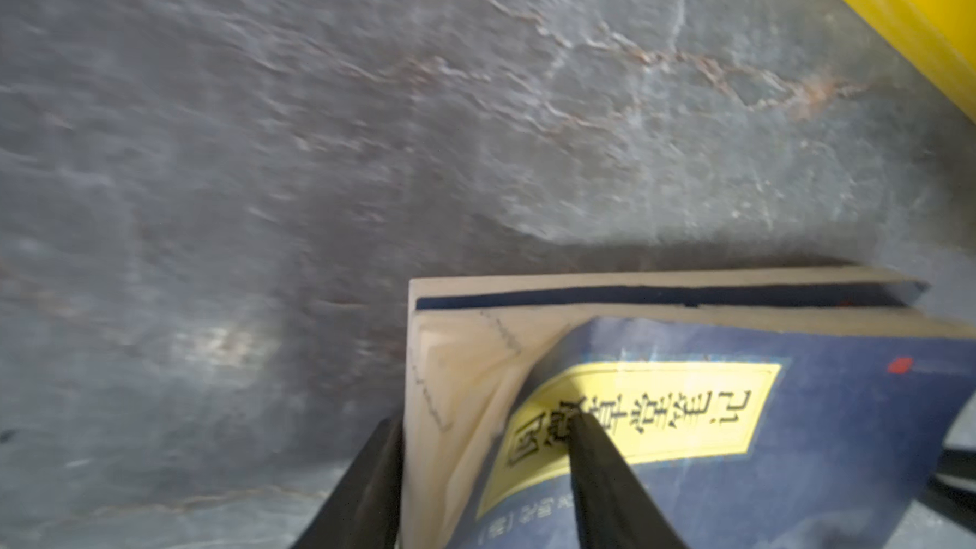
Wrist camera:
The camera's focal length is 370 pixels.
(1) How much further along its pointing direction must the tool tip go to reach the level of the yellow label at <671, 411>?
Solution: 0.8 centimeters
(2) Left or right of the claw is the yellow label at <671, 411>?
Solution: Right
